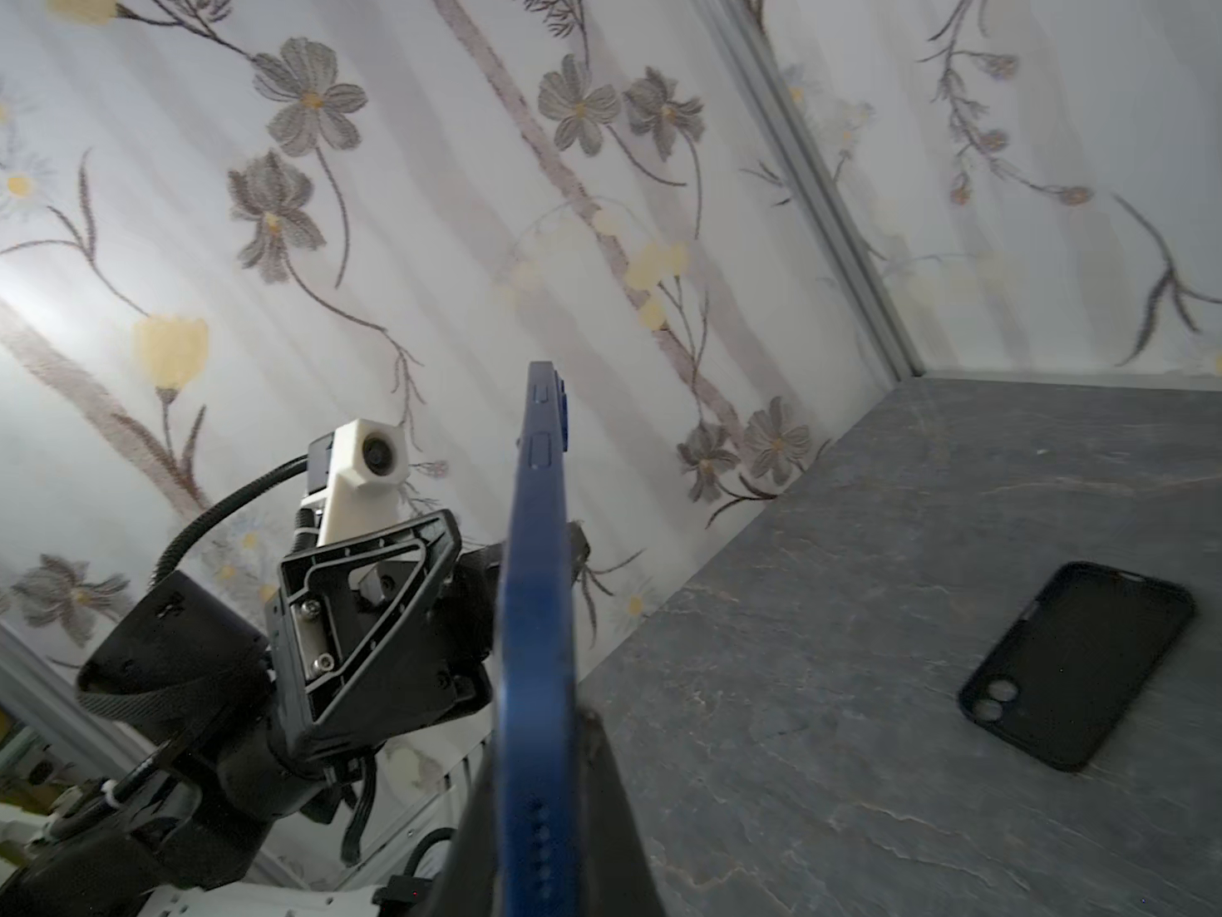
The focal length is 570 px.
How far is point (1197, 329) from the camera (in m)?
0.497
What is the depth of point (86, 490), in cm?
58.4
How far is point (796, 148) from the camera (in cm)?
70.7
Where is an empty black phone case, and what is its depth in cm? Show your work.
Pixel: (1074, 663)
Edge pixels: (1011, 745), (1136, 573)
Size in the image = √((1136 - 1011)² + (745 - 573)²) = 213 px
True size ≈ 15.2 cm
Distance from the camera = focal length × true size / size in the image = 570 × 15.2 / 213 = 40.7 cm
